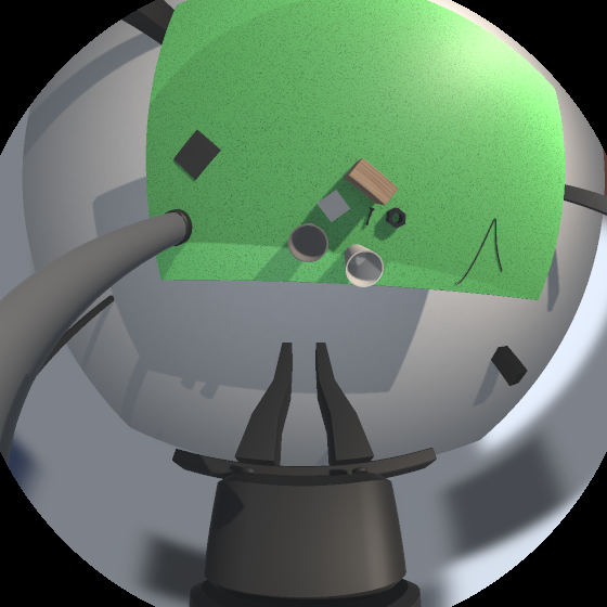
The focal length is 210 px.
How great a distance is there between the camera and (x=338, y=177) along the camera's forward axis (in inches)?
14.62

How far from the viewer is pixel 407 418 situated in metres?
2.193

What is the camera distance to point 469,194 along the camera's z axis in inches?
13.85

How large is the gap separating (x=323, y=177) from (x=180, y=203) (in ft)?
1.092

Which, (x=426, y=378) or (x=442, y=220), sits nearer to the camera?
(x=442, y=220)

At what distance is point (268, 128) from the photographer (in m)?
0.321

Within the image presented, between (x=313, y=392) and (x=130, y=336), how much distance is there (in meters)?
2.009

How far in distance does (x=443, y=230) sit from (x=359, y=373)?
1.554 m

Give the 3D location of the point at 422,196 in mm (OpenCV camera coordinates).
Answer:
(264, -238, 374)

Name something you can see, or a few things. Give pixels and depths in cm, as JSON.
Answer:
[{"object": "nut", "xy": [400, 217], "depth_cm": 39.7}, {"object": "block", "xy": [371, 182], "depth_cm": 31.9}, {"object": "tile", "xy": [333, 206], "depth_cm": 40.1}, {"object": "cup", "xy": [308, 243], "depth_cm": 44.2}]

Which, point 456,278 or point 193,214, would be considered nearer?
point 193,214

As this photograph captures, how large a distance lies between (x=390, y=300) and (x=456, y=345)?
36.92 inches

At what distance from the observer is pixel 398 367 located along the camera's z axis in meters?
1.701

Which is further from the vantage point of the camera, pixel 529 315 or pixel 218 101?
pixel 529 315

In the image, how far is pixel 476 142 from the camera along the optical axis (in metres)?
0.278

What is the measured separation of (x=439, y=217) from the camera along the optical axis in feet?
1.287

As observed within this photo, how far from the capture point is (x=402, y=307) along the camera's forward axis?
139.3cm

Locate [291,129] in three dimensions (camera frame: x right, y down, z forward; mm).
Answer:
(-25, -351, 322)
